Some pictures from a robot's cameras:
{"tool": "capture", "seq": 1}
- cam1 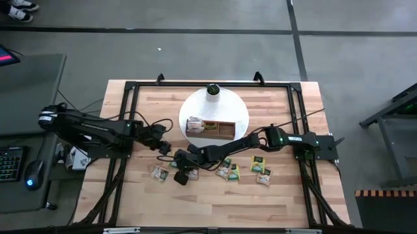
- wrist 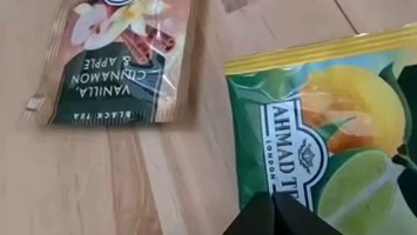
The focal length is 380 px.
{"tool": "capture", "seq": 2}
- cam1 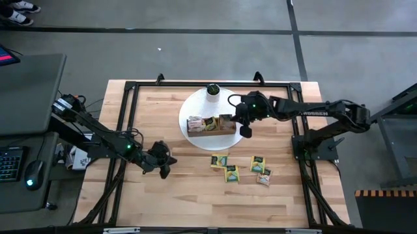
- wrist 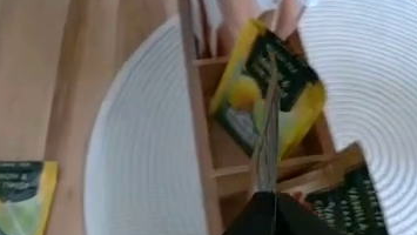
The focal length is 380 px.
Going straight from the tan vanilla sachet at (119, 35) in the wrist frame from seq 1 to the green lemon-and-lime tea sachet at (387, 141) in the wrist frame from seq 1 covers 3.5 in.
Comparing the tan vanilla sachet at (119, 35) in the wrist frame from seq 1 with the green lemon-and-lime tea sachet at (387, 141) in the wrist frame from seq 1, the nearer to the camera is the green lemon-and-lime tea sachet.
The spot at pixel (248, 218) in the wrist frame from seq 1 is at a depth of 3.3 in.
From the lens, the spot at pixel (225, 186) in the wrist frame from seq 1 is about 4.0 in away.
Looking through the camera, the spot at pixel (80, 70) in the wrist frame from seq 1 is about 5.1 in away.
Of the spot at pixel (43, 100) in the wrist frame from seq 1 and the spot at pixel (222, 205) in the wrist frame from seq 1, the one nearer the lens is the spot at pixel (222, 205) in the wrist frame from seq 1.
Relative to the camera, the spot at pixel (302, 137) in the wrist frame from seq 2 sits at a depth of 8.8 in.
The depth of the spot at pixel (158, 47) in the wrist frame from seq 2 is 12.6 in.
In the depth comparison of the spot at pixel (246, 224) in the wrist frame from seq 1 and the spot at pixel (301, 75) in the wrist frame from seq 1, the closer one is the spot at pixel (246, 224) in the wrist frame from seq 1.
